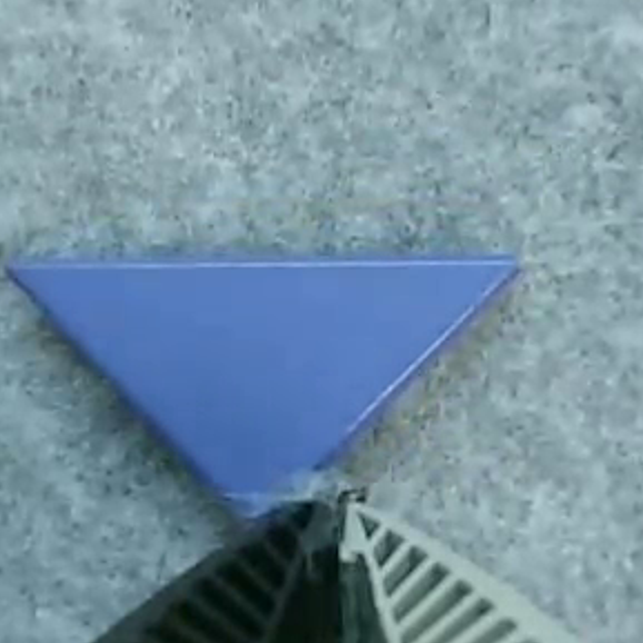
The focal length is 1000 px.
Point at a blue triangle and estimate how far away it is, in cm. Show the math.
Position in the image: (263, 354)
Opposite edges: (262, 258), (264, 507)
Apparent size = √((264 - 262)² + (507 - 258)²) = 249 px
Physical size ≈ 3.0 cm
Distance from the camera = focal length × physical size / apparent size = 1000 × 3.0 / 249 = 12.0 cm
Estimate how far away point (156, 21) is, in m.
0.130
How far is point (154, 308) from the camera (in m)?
0.122
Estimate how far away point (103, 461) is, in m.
0.128
